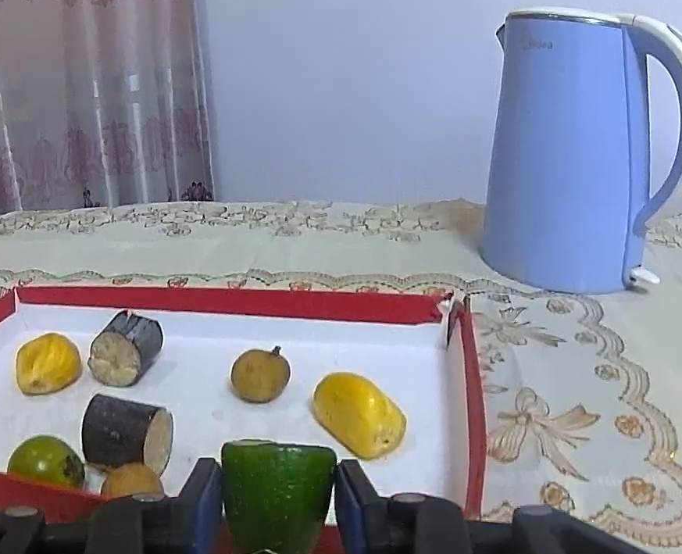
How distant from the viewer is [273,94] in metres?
1.33

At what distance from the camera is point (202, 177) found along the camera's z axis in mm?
1487

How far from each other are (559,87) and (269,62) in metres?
1.00

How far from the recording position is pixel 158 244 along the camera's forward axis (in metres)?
0.57

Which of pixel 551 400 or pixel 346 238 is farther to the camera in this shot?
pixel 346 238

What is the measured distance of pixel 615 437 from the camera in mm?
283

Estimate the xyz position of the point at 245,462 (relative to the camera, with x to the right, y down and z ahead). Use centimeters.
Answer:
(-2.1, 4.1, 12.5)

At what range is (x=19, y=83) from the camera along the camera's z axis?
3.273 ft

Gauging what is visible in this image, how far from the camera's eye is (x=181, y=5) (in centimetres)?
131.3

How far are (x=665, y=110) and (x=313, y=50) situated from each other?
0.75m

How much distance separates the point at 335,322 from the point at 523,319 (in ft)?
0.48

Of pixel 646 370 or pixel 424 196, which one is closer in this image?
pixel 646 370

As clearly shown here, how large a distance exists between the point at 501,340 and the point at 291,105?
1060mm

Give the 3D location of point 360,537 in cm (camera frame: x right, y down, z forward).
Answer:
(0.4, 4.4, 9.2)

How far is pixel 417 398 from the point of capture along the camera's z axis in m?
0.32

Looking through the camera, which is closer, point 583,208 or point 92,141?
point 583,208

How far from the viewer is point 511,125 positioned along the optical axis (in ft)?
1.55
